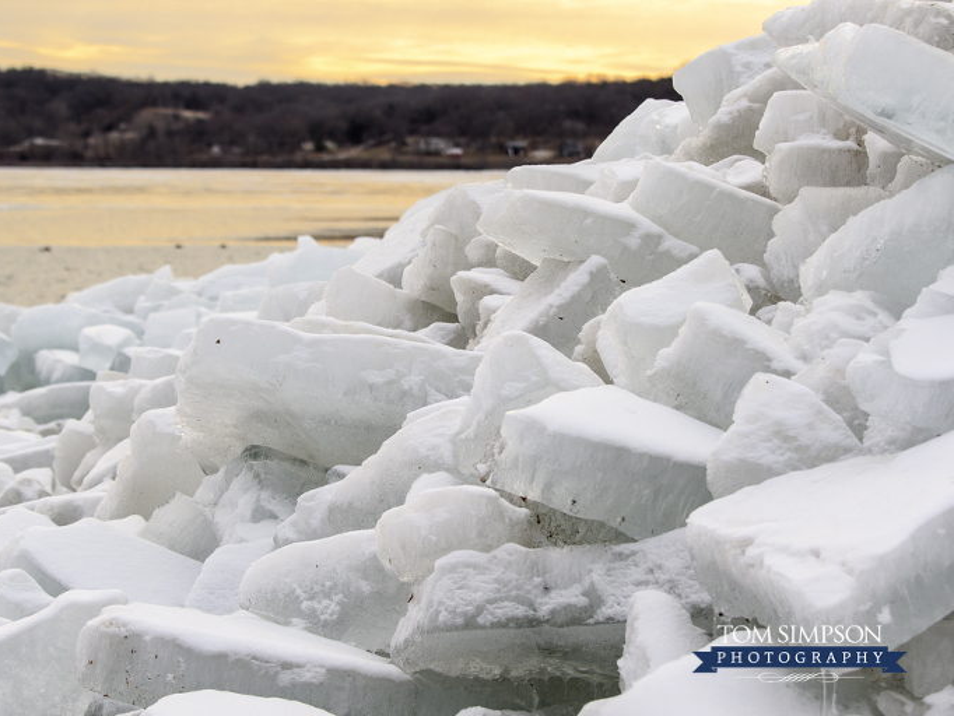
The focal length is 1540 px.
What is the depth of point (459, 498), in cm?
330.5
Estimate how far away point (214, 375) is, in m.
4.203
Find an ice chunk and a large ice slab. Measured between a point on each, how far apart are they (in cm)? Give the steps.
Ice chunk: pixel (231, 660), depth ≈ 319.9 cm
Large ice slab: pixel (539, 610), depth ≈ 316.1 cm
Offset across the image ≈ 64.4 cm
Depth offset = 319.9 - 316.1 = 3.8 cm
Distance = √(offset across the image² + depth offset²) = √(64.4² + 3.8²) = 64.5 cm
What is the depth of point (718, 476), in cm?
308.6
